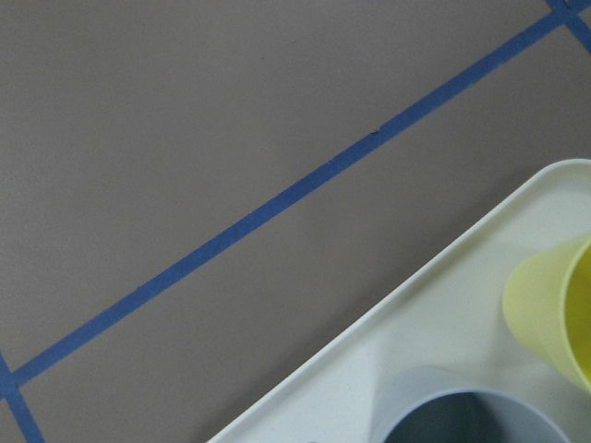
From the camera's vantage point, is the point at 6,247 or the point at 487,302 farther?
the point at 6,247

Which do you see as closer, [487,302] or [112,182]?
[487,302]

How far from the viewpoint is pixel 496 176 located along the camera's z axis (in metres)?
0.24

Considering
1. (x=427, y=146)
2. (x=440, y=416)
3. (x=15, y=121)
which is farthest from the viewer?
(x=15, y=121)

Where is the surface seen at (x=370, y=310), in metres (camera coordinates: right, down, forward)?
(0.041, 0.047, 0.233)

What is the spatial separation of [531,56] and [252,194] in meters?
0.18

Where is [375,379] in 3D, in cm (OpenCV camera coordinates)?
(4.3, 8.5, 23.4)

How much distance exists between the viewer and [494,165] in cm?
24.5

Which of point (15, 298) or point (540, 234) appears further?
point (15, 298)

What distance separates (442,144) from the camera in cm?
24.9

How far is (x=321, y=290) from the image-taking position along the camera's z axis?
0.24 metres

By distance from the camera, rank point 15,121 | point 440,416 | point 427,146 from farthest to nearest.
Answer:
1. point 15,121
2. point 427,146
3. point 440,416

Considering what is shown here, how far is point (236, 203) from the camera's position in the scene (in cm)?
25.5

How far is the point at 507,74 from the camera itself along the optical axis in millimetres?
251

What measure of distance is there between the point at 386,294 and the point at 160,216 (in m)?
0.14

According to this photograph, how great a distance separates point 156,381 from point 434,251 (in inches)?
6.88

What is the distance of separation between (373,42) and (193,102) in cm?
11.6

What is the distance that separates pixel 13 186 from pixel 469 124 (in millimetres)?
281

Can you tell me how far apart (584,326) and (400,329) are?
9.7 cm

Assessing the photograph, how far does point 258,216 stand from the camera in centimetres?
25.3

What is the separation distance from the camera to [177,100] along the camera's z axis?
26.6cm

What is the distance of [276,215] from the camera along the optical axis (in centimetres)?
25.2

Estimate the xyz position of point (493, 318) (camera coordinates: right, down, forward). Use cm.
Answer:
(10.7, 5.2, 23.3)
